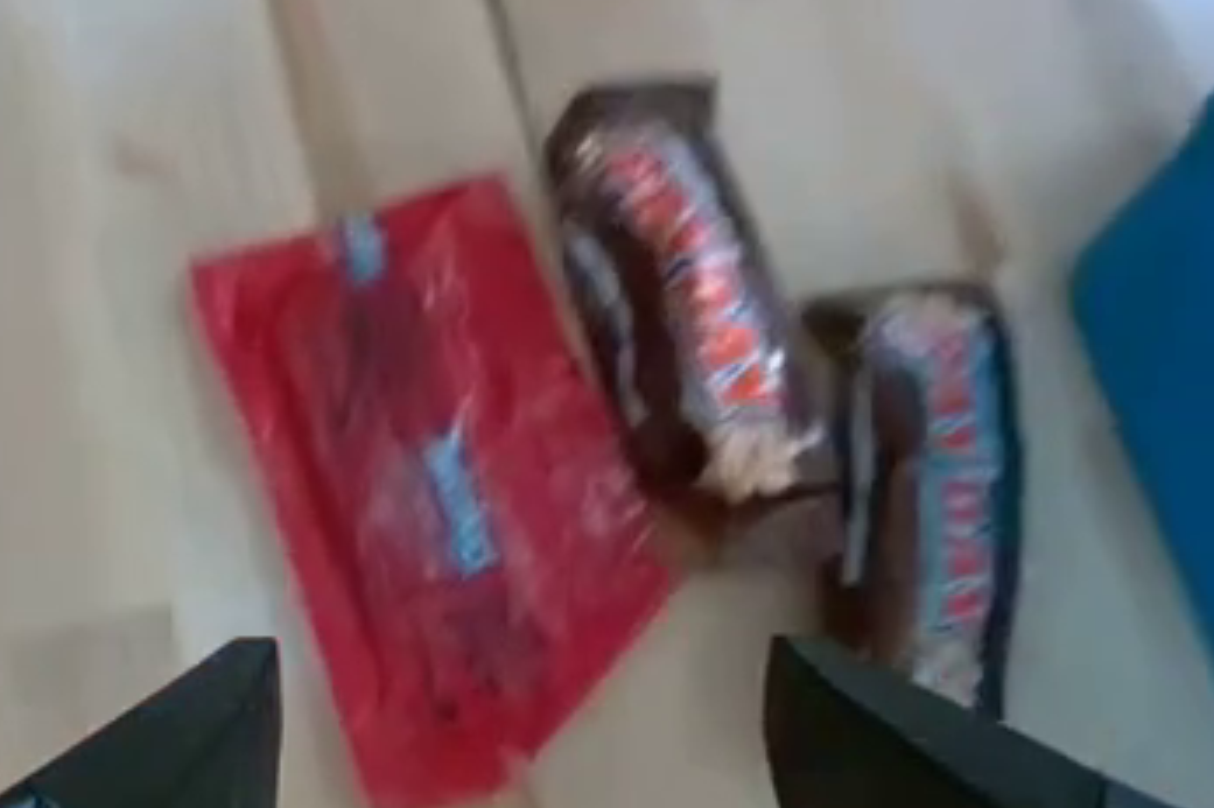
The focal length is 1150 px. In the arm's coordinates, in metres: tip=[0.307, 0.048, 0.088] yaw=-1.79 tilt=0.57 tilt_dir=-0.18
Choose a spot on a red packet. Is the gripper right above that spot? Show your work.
Red packet: at (488, 582)
Spot straight below the gripper: (522, 721)
Offset right in the picture ≈ -0.005 m
Offset up in the picture ≈ 0.024 m
Picture right, in the arm's axes = (cos(yaw), sin(yaw)) = (cos(-1.79), sin(-1.79)) = (-0.217, -0.976)
Picture up, in the arm's axes = (-sin(yaw), cos(yaw)) = (0.976, -0.217)
Move = offset right × picture right + offset up × picture up = -0.005 × (-0.217, -0.976) + 0.024 × (0.976, -0.217) = (0.025, 0.000) m
Target = tip + move = (0.307, 0.048) + (0.025, 0.000) = (0.332, 0.048) m
Length of the move = √(0.025² + 0.000²) = 0.025 m
Lined up (within 0.02 m)? 0.025 ≥ 0.02, so no
